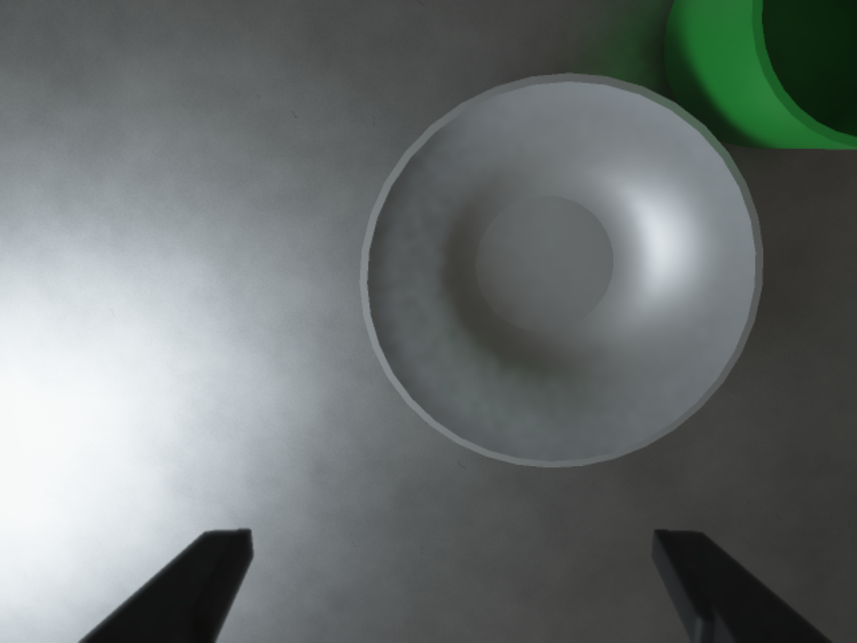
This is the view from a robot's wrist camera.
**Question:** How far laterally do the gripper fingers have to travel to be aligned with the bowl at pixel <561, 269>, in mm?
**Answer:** Approximately 53 millimeters right.

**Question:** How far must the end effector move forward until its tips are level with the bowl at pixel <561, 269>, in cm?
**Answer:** Approximately 21.8 centimeters.

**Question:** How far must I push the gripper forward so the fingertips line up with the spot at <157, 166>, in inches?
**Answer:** 8.9 inches ahead.

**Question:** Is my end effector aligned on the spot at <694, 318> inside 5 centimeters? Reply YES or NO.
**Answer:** NO

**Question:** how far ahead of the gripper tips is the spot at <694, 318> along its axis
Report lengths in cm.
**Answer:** 19.5 centimeters or so.

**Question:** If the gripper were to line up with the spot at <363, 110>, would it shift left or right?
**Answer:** Left, judging by the image.

